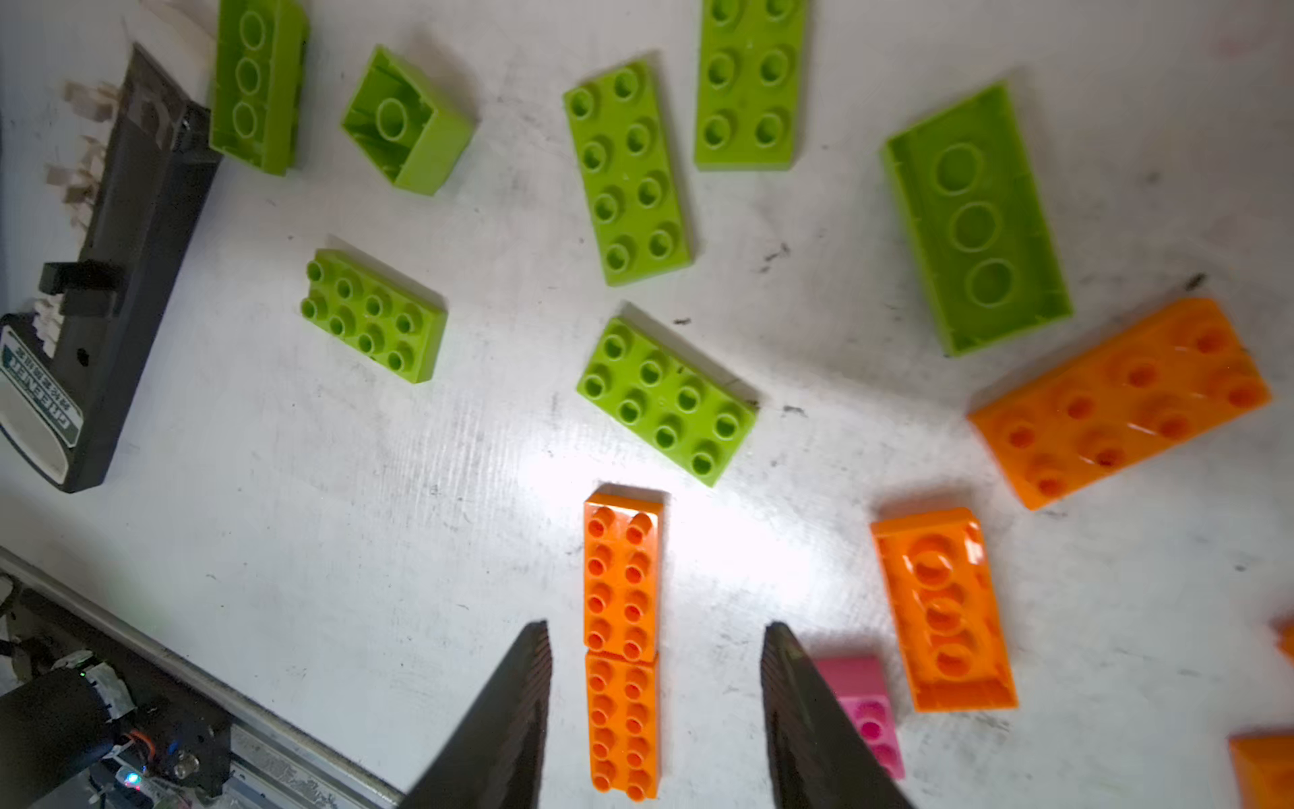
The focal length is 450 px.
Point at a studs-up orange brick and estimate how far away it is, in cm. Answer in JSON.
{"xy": [1170, 380], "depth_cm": 12.8}
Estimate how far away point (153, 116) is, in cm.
20.1
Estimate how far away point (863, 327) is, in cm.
15.5
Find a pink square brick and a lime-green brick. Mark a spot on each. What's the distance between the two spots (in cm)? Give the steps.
Pink square brick: pixel (856, 675), depth ≈ 16.8 cm
Lime-green brick: pixel (366, 310), depth ≈ 18.7 cm
Gap in the image plane ≈ 23.3 cm
Depth gap = 18.7 - 16.8 = 1.9 cm
Straight-line distance = sqrt(gap in the image plane^2 + depth gap^2) = sqrt(23.3^2 + 1.9^2) = 23.4 cm
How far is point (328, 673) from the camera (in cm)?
25.2
